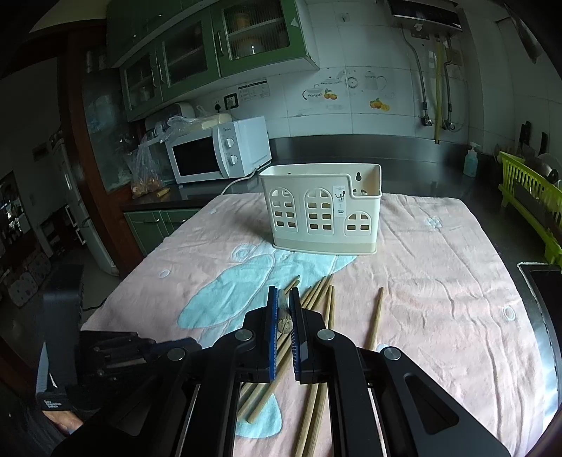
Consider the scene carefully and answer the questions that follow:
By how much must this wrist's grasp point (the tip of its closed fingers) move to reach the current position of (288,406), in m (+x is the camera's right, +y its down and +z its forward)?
(0.008, 0.136, 0.045)

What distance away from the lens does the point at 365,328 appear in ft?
0.780

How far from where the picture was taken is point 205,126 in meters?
0.851

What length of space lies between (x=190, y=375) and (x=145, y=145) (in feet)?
4.430

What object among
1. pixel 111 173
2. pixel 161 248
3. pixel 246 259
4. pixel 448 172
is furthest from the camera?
pixel 111 173

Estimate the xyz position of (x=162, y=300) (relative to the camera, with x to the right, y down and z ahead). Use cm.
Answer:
(-20.6, 10.7, 32.8)

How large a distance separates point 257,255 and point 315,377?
34.0cm

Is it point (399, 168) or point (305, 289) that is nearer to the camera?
point (305, 289)

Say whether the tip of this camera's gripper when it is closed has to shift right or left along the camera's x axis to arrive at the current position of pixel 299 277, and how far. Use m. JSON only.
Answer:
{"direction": "right", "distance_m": 0.029}

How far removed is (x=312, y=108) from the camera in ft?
3.075

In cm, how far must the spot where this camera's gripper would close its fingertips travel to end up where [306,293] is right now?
17.7

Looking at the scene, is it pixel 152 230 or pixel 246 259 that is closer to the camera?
pixel 246 259

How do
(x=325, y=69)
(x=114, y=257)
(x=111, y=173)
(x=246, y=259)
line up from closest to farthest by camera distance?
1. (x=246, y=259)
2. (x=325, y=69)
3. (x=111, y=173)
4. (x=114, y=257)

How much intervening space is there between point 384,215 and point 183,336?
18.10 inches

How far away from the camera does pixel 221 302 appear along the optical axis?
0.313 meters

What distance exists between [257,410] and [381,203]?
1.666 ft

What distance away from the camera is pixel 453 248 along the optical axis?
313mm

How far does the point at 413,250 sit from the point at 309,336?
0.340 m

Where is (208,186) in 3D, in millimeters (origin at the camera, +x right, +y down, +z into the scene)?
(-314, -232, 899)

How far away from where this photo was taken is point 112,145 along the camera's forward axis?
3.135 ft

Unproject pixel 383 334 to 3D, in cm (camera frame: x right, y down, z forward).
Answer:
(12.6, 11.6, 22.4)

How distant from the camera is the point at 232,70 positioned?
65.3cm

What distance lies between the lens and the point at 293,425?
15.5 cm

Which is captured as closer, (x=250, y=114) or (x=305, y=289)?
(x=305, y=289)

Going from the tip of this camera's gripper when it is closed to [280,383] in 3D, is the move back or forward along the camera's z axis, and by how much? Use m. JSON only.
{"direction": "forward", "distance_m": 0.070}

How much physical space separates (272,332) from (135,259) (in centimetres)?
142.4

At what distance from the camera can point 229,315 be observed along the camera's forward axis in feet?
0.955
